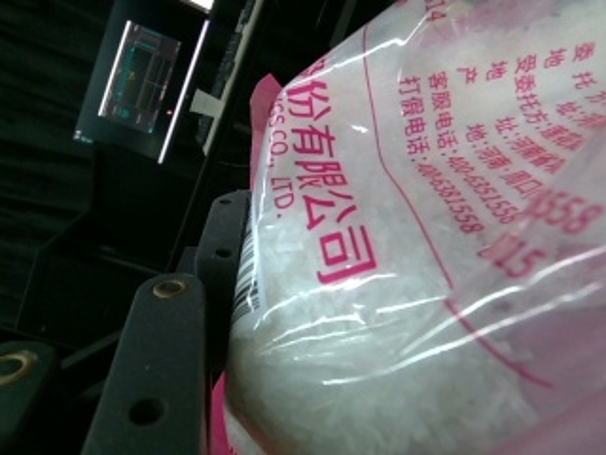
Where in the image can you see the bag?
(445, 236)

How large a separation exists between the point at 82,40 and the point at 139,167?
772mm

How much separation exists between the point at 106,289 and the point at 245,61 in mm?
1042

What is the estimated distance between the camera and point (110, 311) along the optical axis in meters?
1.606

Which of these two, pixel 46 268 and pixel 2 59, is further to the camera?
pixel 2 59

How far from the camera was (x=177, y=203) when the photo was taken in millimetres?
1730

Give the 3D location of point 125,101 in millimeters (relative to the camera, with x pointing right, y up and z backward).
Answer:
(-657, 467, -1481)

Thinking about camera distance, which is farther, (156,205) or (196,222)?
(156,205)

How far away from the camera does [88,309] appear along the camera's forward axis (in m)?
1.588

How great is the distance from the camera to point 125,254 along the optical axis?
1735 mm

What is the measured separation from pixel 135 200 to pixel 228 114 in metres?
0.773

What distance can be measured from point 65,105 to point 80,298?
1.001m

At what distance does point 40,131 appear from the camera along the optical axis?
1.959 meters

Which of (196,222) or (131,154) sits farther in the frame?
(131,154)

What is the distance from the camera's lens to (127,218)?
1764 mm

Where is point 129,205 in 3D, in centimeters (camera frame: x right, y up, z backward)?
(-75.5, 9.5, -174.2)

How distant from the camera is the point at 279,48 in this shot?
165.1 centimetres

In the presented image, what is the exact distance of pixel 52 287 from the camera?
154.1cm
